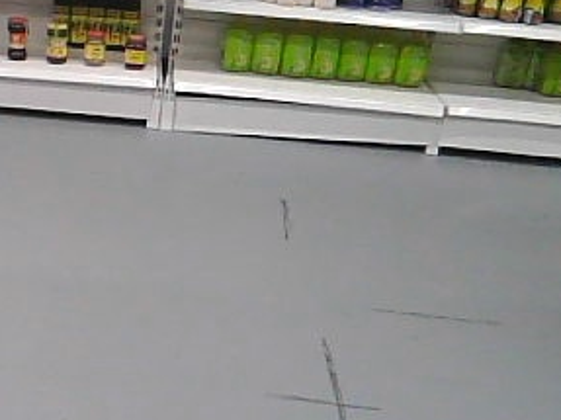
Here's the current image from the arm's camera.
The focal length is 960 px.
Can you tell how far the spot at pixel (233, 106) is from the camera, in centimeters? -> 322.6 cm.
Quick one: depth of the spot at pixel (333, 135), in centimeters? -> 331.2 cm.
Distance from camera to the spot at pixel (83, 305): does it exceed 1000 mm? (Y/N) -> Y.
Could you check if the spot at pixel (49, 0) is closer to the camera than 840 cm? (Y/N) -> Y.
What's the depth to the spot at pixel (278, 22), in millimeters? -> 3327 mm.
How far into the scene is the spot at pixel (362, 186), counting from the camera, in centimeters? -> 296.0 cm.
